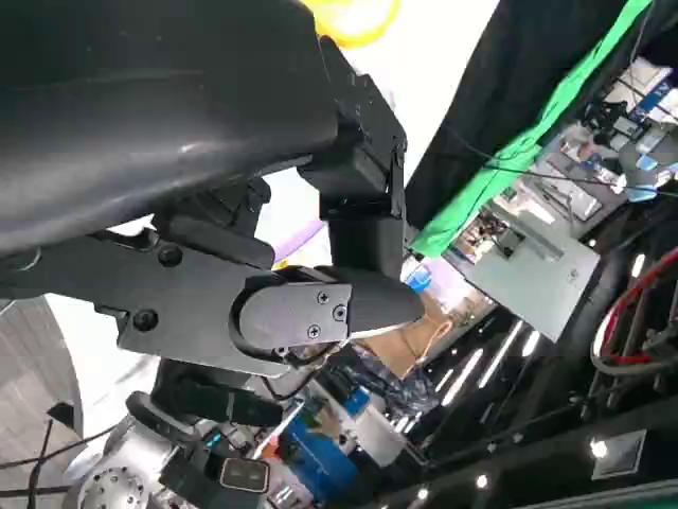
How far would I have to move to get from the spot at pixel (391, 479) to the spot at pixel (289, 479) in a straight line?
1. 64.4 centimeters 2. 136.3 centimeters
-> 2
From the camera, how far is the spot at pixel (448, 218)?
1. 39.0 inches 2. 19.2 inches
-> 1
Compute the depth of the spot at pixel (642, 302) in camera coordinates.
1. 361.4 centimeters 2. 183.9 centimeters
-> 1
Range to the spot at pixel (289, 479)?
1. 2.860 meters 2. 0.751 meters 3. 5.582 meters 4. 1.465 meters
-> 3
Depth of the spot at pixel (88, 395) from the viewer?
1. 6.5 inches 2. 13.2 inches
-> 2
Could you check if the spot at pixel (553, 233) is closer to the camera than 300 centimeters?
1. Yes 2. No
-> 1
